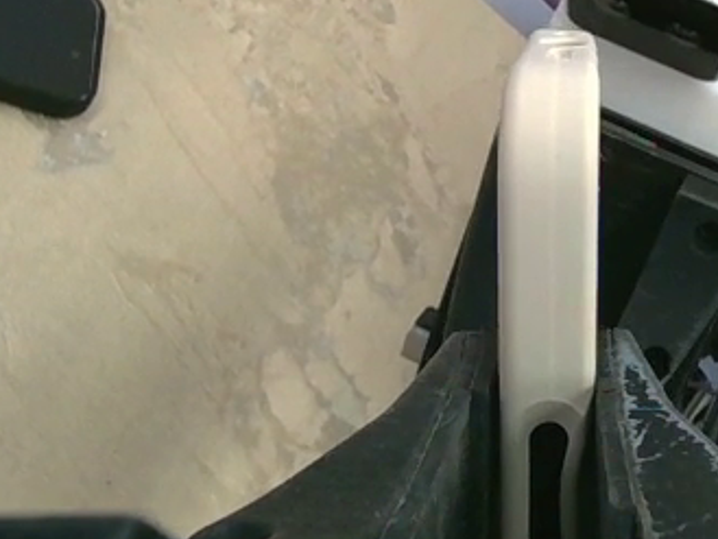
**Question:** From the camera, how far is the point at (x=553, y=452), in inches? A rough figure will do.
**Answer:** 4

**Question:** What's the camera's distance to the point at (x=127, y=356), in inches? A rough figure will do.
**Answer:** 15

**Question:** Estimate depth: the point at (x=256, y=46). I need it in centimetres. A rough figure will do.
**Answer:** 53

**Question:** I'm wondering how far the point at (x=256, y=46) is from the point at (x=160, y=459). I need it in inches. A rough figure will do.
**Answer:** 9

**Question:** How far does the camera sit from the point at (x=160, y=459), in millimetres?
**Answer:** 377

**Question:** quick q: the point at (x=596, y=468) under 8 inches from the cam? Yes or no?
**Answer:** yes

